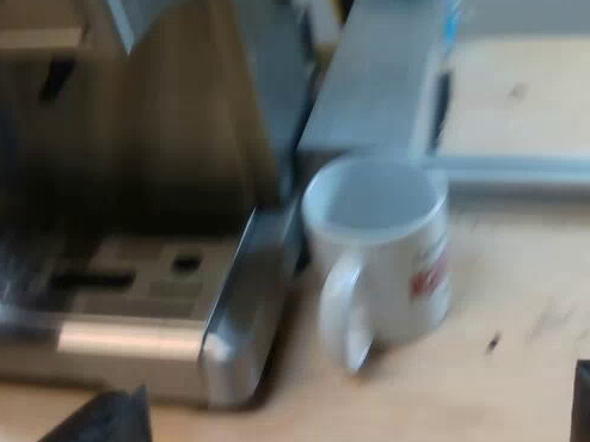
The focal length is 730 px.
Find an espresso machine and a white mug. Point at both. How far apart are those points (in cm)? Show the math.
Espresso machine: at (131, 100), depth ≈ 44.8 cm
White mug: at (375, 212), depth ≈ 45.3 cm
Offset across the image ≈ 16.3 cm
Depth offset = 45.3 − 44.8 = 0.5 cm
Distance = √(offset across the image² + depth offset²) = √(16.3² + 0.5²) = 16.3 cm
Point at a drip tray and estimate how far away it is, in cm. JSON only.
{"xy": [173, 315], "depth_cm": 41.0}
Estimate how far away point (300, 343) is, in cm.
45.9
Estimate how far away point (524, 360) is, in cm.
42.9
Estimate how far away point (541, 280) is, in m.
0.475
